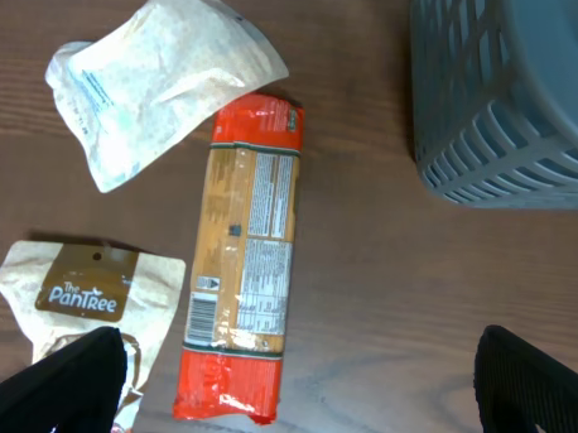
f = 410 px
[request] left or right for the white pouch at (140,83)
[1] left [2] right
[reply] 1
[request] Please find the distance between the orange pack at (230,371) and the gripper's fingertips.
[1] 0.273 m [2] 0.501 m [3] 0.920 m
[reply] 1
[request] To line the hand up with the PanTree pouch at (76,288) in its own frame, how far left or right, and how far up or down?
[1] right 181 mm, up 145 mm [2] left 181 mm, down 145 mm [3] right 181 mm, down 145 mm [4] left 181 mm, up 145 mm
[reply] 2
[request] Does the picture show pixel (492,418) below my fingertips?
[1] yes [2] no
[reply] 1
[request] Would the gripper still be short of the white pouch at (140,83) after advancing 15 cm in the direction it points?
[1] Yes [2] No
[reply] 1
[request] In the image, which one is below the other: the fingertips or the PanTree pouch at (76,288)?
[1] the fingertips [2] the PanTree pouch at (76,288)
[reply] 1
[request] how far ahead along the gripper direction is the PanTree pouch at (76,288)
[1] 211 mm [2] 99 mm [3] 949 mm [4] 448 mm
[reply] 1
